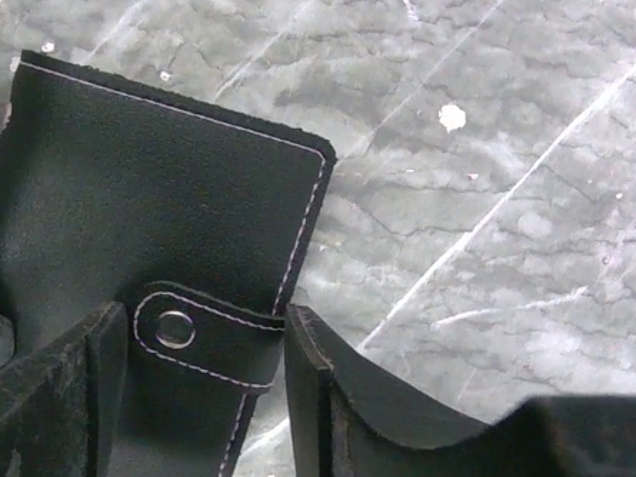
Prompt: How far away from the viewer does point (528, 236) sit, in inches?
Response: 7.3

Prompt: whether point (416, 282) is farther from the viewer than point (95, 7)
Response: Yes.

Prompt: Range to point (89, 319), in inches?
Response: 5.1

Prompt: Can you tell how far point (103, 196) is from the camera, in inches?
Response: 5.6

Prompt: How far do you reckon point (89, 319) is from point (95, 7), in inches?
Response: 2.9

Prompt: What distance is there between point (528, 236) and point (416, 282), in inches?
Response: 1.3

Prompt: What distance is point (217, 14) from the camera at, in inches?
Response: 5.9

Prompt: I want to know how far point (219, 442) is from the camera. [inches]
Response: 6.2

